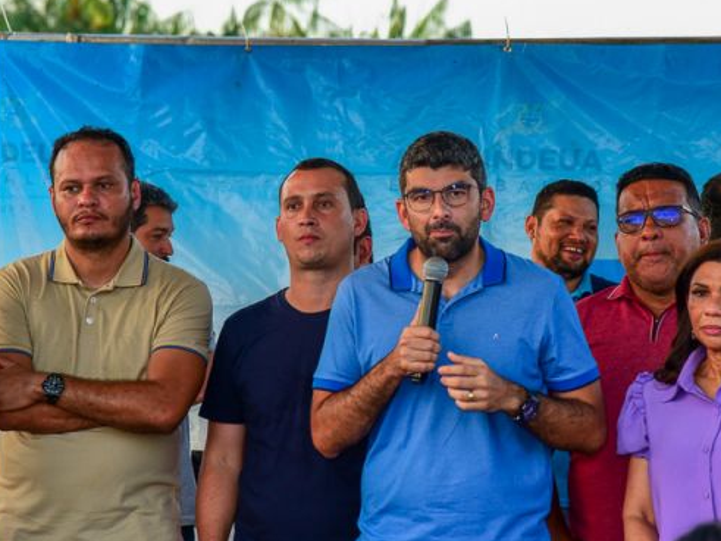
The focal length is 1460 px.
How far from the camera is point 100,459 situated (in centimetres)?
442

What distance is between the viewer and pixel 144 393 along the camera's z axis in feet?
14.2

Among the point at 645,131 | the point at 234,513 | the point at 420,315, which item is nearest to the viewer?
the point at 420,315

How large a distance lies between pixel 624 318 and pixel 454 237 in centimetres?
91

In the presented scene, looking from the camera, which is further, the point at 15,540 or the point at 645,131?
the point at 645,131

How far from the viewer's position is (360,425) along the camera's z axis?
4002 mm

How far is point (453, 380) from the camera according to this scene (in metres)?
3.73

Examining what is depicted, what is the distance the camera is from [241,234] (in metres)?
6.39

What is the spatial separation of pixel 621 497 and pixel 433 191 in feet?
3.76

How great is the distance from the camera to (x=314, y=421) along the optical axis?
4.13 m

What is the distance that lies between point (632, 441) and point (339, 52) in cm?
269

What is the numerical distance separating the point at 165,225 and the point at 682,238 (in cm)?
232

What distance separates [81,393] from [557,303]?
4.63ft

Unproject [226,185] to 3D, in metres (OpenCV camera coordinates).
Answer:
(-0.58, -0.37, 6.38)

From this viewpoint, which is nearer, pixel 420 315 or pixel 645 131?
pixel 420 315

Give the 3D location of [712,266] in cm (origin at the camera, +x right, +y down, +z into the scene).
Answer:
(103, -1, 424)

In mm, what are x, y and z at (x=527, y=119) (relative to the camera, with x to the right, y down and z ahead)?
(720, -647, 6275)

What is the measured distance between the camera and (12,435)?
4506 millimetres

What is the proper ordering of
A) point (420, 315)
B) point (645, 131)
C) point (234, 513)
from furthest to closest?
point (645, 131) → point (234, 513) → point (420, 315)

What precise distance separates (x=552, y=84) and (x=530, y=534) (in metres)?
2.78

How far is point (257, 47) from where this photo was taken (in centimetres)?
635

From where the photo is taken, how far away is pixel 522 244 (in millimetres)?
6330
